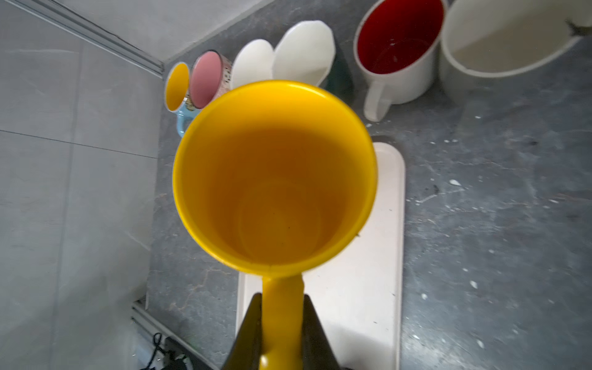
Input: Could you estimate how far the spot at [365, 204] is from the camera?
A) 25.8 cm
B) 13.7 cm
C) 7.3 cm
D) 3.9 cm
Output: C
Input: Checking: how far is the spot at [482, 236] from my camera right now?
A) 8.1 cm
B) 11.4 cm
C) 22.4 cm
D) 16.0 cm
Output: C
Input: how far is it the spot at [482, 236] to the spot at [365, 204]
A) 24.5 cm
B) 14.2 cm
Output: A
